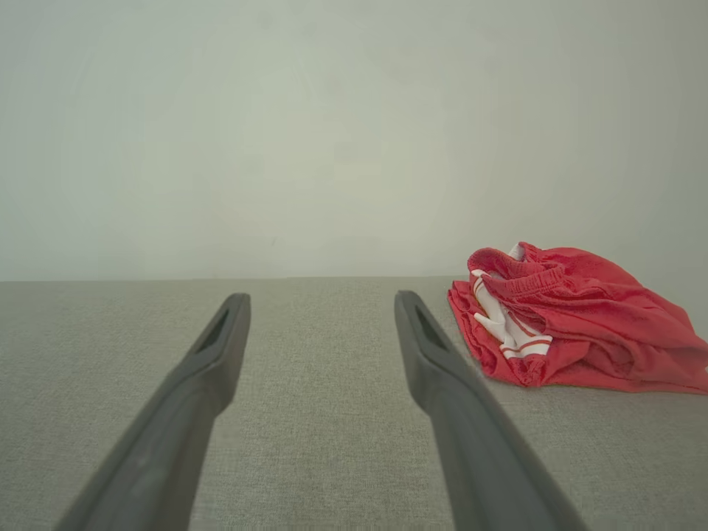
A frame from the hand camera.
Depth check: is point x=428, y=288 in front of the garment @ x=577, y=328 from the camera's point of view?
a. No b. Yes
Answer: a
